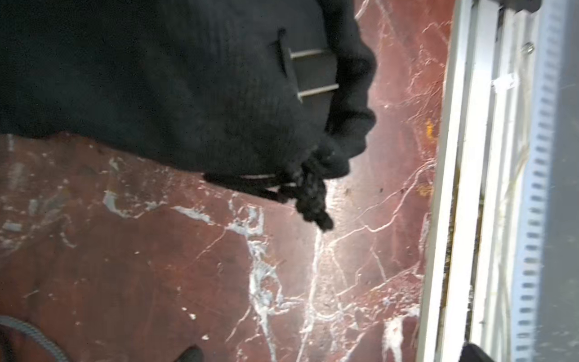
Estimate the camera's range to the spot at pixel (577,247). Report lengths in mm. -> Approximately 270mm.
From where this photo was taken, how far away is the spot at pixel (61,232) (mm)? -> Approximately 178mm.
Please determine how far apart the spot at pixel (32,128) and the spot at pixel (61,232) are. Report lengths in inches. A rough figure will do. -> Approximately 2in.
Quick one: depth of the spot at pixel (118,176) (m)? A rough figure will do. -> Approximately 0.18m.
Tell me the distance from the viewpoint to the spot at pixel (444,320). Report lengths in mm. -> Approximately 239mm.
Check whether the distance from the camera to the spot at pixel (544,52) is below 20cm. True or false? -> False.
